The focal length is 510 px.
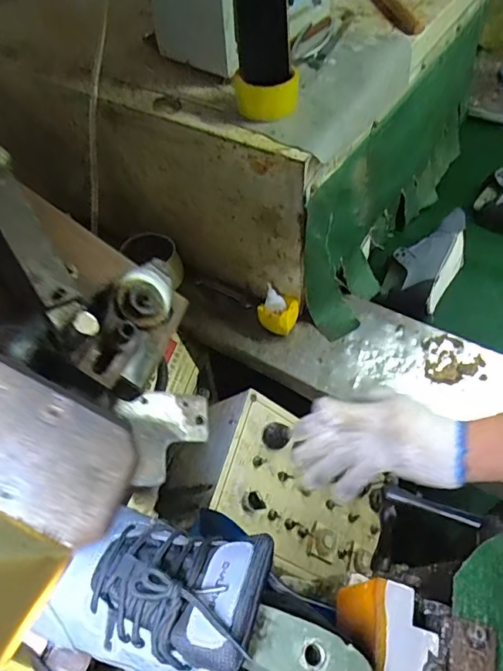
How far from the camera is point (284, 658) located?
298 millimetres

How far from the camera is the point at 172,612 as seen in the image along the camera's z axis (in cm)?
29.9

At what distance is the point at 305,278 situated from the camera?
2.995 ft

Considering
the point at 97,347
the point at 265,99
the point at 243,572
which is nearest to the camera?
the point at 243,572

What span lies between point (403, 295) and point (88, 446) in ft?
2.96

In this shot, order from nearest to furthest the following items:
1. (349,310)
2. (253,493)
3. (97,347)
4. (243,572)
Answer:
1. (243,572)
2. (97,347)
3. (253,493)
4. (349,310)

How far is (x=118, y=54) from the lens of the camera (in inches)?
37.40

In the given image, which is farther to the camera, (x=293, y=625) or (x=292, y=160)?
(x=292, y=160)

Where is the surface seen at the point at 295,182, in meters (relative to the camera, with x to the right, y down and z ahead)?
(0.064, -0.225, 0.747)

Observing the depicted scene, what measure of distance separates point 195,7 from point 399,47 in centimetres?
36.3

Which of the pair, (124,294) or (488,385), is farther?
(488,385)

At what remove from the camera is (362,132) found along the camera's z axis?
82.8 cm

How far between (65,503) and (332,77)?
862mm

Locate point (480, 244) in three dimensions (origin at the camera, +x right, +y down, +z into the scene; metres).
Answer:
(0.494, -0.197, 1.089)

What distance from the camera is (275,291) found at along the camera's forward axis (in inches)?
36.55

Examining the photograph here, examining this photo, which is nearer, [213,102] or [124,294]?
[124,294]

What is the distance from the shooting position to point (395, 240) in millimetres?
1137

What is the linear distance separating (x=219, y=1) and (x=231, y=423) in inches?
25.01

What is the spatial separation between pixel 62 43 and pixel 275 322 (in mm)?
733

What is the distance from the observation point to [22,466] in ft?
0.50

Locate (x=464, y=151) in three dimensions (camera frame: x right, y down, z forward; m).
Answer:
(0.543, -0.469, 1.296)

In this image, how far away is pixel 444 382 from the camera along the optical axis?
87.7 cm

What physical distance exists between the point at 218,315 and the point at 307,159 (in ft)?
1.25
